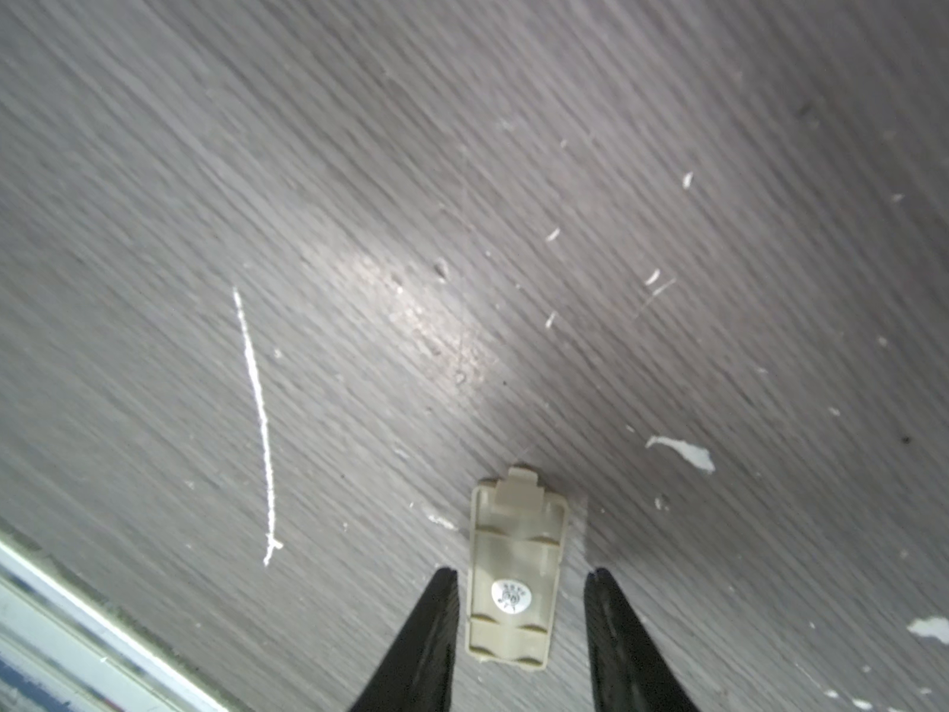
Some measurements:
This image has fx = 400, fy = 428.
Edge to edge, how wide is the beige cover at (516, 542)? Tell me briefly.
Maybe 0.024 m.
